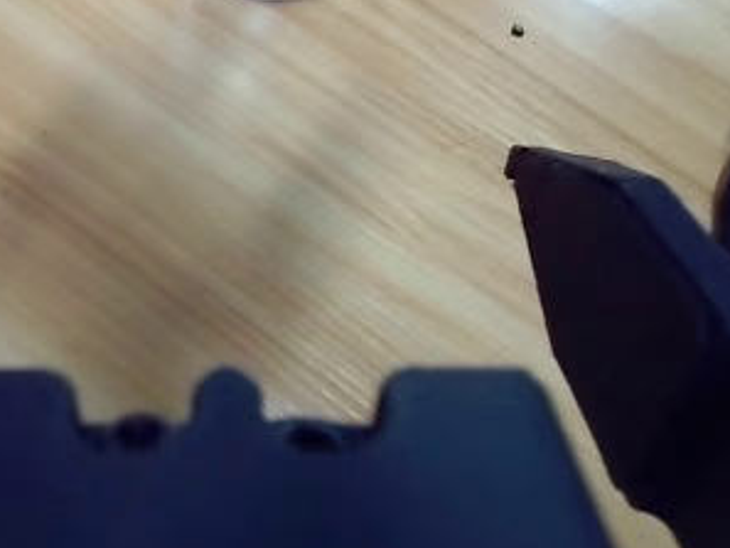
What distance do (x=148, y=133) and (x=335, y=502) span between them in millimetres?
212

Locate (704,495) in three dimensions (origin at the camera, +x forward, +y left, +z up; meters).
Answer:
(0.089, -0.036, -0.023)

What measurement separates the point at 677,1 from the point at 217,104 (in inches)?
7.49

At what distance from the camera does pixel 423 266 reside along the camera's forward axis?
263 millimetres

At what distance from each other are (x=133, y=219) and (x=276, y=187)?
50 millimetres

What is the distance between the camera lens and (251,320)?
24.2 cm

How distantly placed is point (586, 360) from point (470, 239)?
0.168 metres

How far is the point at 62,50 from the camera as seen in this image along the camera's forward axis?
23.6 centimetres

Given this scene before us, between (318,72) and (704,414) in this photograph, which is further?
(318,72)

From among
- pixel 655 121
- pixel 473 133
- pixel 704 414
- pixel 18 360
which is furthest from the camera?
pixel 655 121

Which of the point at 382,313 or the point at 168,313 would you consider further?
the point at 382,313

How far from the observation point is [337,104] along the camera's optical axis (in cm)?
26.2

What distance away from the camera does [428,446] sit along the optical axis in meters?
0.056

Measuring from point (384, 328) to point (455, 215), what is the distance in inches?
1.92

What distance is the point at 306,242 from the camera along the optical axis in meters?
0.252

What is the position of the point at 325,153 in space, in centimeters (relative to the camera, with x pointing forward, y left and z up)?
(25.8, 1.3, 4.3)

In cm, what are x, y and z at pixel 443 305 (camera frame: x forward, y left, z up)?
(26.3, -2.6, -1.1)

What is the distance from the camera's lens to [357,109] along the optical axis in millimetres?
264

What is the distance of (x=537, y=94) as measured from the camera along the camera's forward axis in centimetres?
28.5

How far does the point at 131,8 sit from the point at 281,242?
0.329 ft

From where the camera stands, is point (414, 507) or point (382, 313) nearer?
point (414, 507)

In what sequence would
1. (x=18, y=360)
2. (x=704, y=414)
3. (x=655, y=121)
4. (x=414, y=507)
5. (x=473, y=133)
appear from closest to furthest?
(x=414, y=507) < (x=704, y=414) < (x=18, y=360) < (x=473, y=133) < (x=655, y=121)

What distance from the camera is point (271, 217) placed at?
24.9 centimetres
